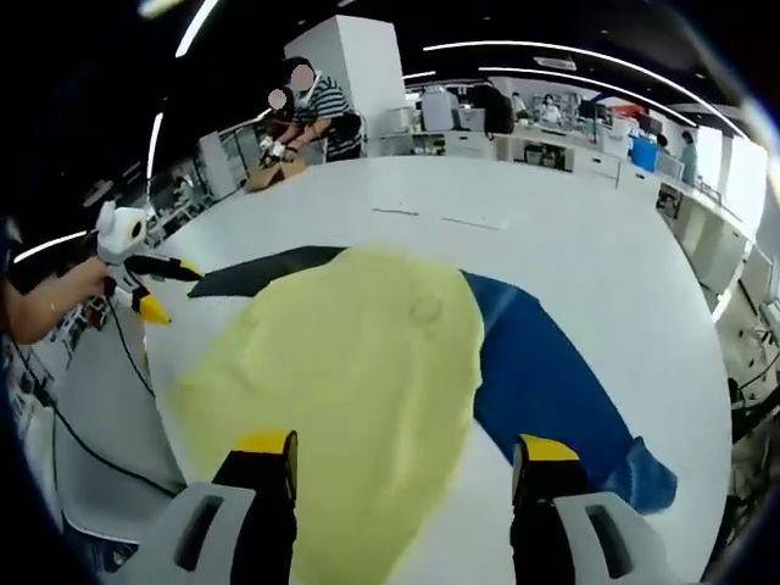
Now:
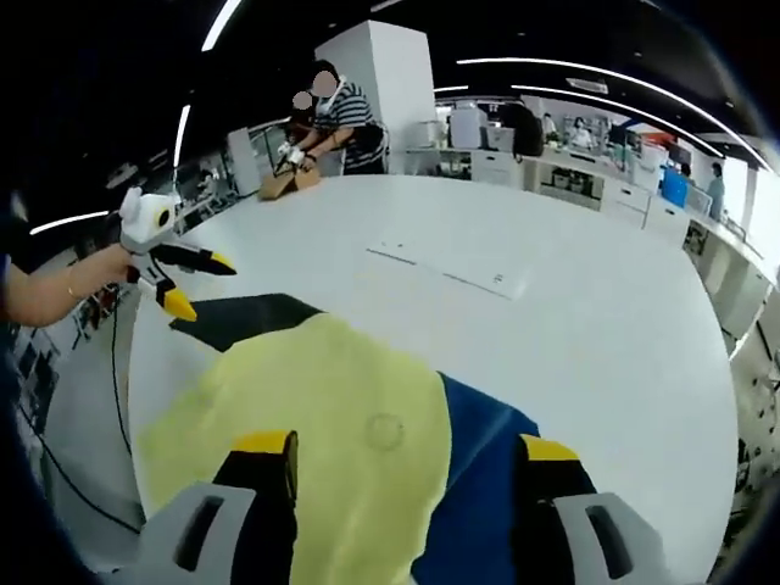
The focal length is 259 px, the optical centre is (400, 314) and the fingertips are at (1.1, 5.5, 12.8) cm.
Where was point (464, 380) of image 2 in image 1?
[477, 273]
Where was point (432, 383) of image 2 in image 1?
[453, 274]
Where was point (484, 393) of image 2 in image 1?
[492, 278]
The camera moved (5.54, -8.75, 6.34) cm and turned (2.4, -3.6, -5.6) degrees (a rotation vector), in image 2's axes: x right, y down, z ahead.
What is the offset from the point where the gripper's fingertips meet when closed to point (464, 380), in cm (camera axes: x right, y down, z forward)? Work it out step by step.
Match in image 1: (477, 273)
Lens distortion: small
Without the rotation = (477, 273) rotated by (-2.4, 3.6, 5.6) degrees = (498, 292)
Parallax in y = 292 − 380 = -88 px
Pixels from centre = 292 − 314 = -22 px
Depth = (focal length × move down − pixels from centre × move ahead) / parallax = (259 × (-8.75) − (-22) × 6.34) / (-88) = (-2266.25 − (-139.48)) / (-88) = -2126.77 / (-88) = 24.2 cm
Right of the camera ≈ 6.2 cm
Down from the camera ≈ 6.4 cm
Offset = (right, down, depth) − fingertips = (6.2, 6.4, 24.2) − (1.1, 5.5, 12.8) = (5.1, 0.9, 11.4) cm
If I closed now, would that point be between the fingertips? no
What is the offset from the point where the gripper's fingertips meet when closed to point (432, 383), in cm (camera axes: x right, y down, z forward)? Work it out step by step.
Match in image 1: (453, 274)
Lens distortion: small
Without the rotation = (453, 274) rotated by (-2.4, 3.6, 5.6) degrees = (473, 291)
Parallax in y = 291 − 383 = -92 px
Pixels from centre = 291 − 314 = -23 px
Depth = (focal length × move down − pixels from centre × move ahead) / parallax = (259 × (-8.75) − (-23) × 6.34) / (-92) = (-2266.25 − (-145.82)) / (-92) = -2120.43 / (-92) = 23.0 cm
Right of the camera ≈ 2.9 cm
Down from the camera ≈ 6.3 cm
Offset = (right, down, depth) − fingertips = (2.9, 6.3, 23.0) − (1.1, 5.5, 12.8) = (1.8, 0.8, 10.2) cm
If I closed now, would that point be between the fingertips? no
